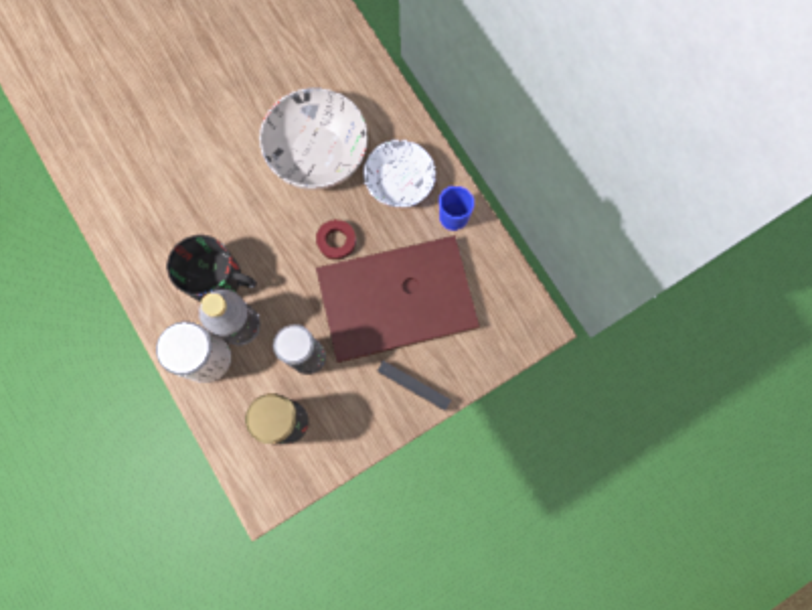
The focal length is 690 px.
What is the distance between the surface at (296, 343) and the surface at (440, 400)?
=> 9 inches
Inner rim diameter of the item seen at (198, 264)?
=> 3 inches
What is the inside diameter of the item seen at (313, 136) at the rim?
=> 6 inches
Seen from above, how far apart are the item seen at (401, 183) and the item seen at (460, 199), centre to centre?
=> 4 inches
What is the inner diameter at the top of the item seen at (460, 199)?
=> 2 inches
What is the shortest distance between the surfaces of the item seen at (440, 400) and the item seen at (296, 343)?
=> 3 inches
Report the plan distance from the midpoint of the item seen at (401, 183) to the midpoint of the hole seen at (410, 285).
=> 7 inches
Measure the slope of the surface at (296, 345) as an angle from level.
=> 1°
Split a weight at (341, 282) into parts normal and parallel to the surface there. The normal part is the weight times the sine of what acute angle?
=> 90°
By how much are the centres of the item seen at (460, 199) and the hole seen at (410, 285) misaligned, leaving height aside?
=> 5 inches
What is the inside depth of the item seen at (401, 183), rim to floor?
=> 1 inch
